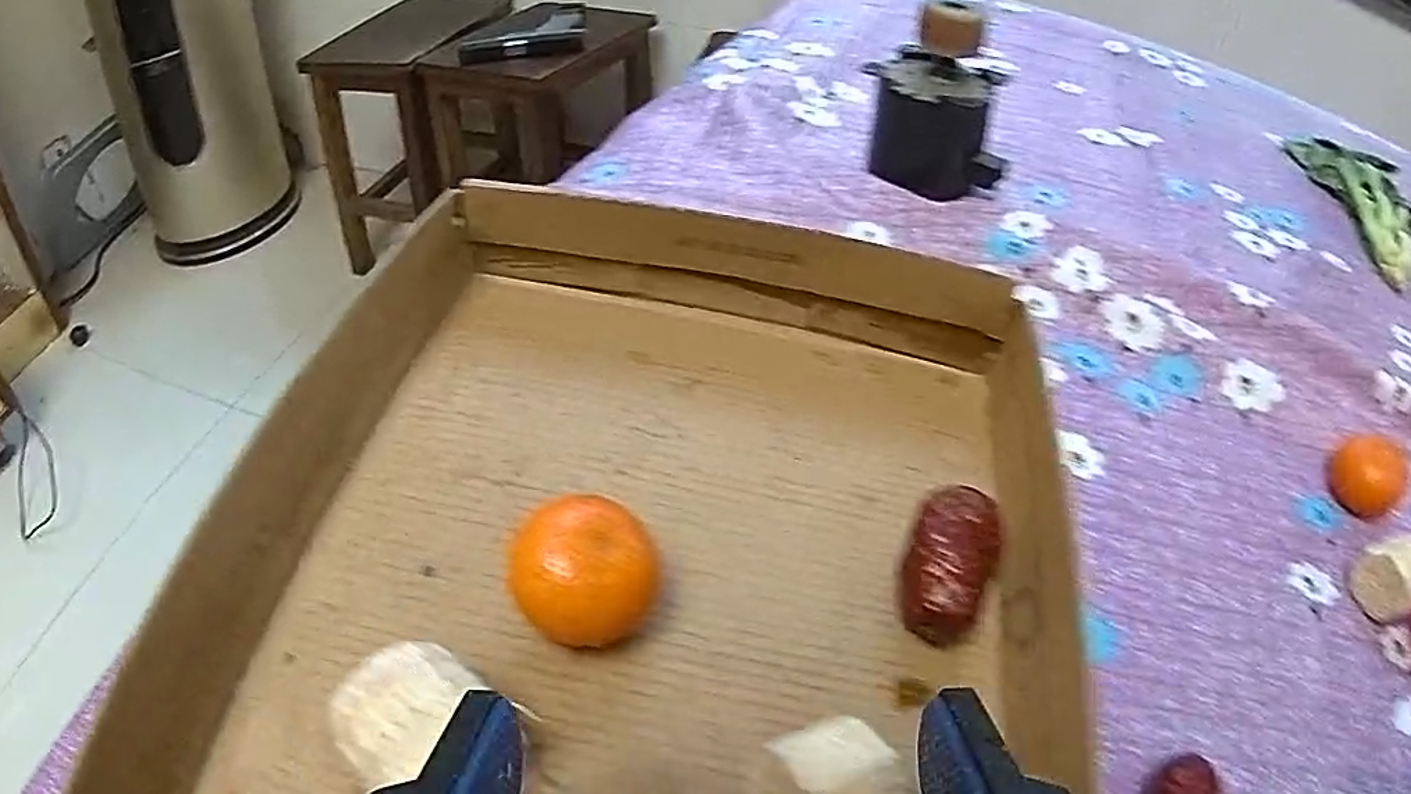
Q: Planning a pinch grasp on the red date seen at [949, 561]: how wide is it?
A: The estimated width of the red date seen at [949, 561] is 2.4 centimeters.
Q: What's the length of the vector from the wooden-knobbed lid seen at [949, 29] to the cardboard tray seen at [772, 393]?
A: The 3D distance between the wooden-knobbed lid seen at [949, 29] and the cardboard tray seen at [772, 393] comes to 20.8 centimeters.
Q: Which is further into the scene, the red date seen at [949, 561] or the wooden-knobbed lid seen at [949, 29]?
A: As for the red date seen at [949, 561] and the wooden-knobbed lid seen at [949, 29], the farther away is the wooden-knobbed lid.
